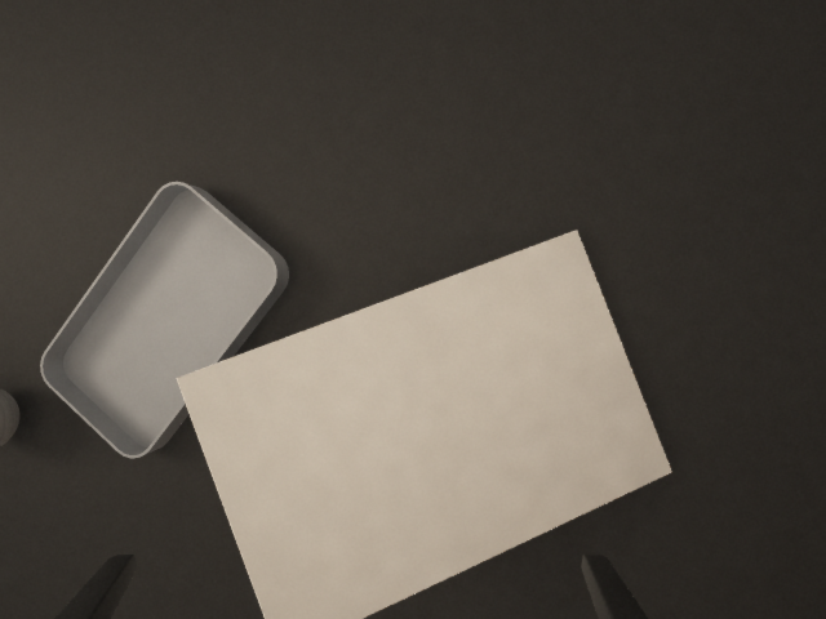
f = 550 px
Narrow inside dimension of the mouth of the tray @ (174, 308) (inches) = 3.1
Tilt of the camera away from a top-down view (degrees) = 10
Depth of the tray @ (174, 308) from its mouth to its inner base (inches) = 0.6
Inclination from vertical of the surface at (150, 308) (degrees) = 90
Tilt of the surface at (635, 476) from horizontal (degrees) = 20
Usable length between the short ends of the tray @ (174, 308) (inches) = 5.4
